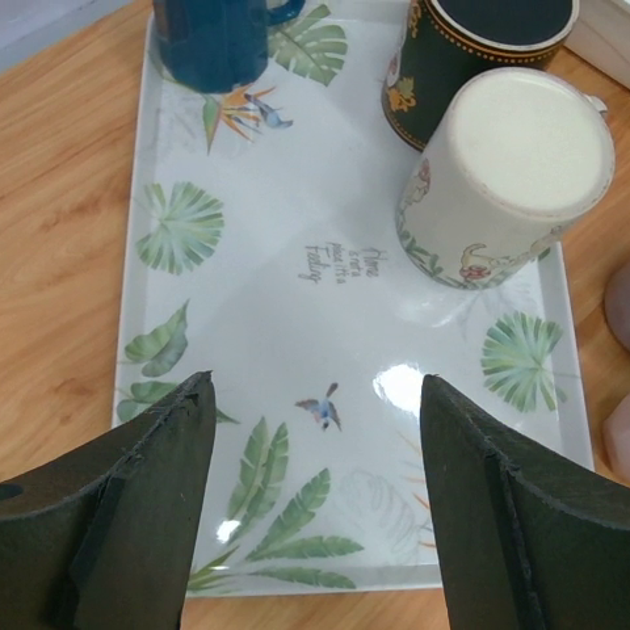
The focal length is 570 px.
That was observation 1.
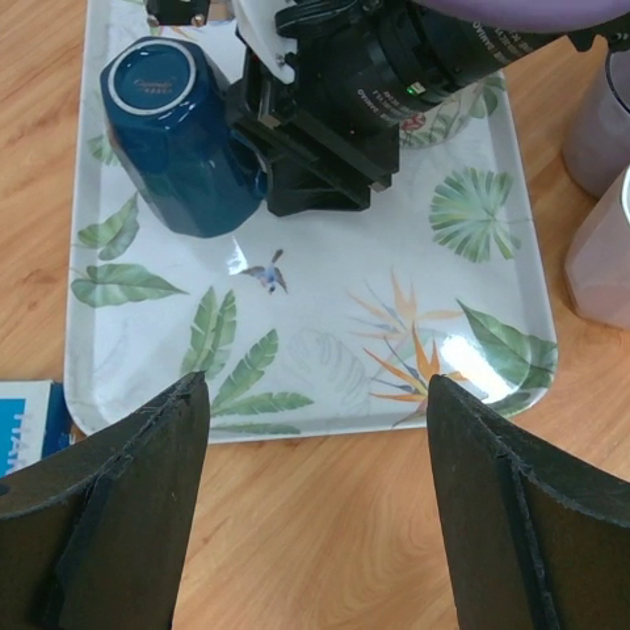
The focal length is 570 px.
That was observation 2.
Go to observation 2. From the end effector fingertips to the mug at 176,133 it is 20 cm.
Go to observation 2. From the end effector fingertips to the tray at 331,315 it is 22 cm.
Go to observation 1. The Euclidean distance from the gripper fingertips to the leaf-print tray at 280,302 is 25 cm.
